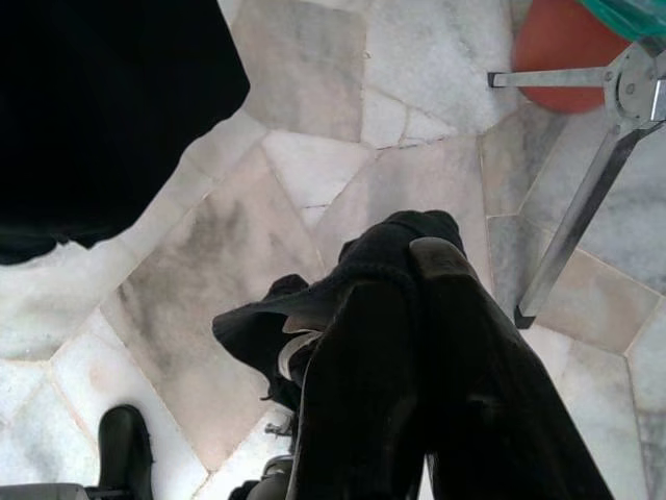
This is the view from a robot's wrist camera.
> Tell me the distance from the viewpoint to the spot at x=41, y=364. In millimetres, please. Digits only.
660
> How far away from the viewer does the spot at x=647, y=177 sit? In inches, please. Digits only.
27.5
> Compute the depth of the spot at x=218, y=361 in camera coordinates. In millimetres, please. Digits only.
656
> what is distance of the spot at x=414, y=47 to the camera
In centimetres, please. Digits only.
74.1
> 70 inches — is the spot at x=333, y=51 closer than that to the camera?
Yes.
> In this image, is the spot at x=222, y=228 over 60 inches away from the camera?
No.
